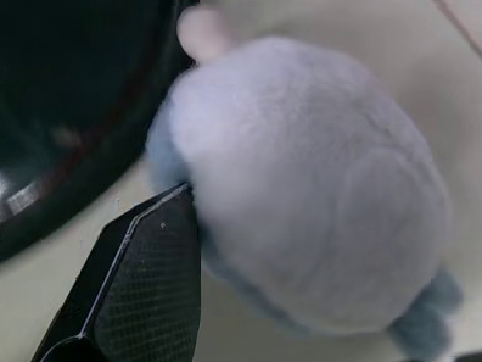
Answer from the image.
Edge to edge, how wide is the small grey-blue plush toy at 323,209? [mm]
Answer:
73 mm
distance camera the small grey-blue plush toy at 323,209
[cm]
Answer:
9.4 cm
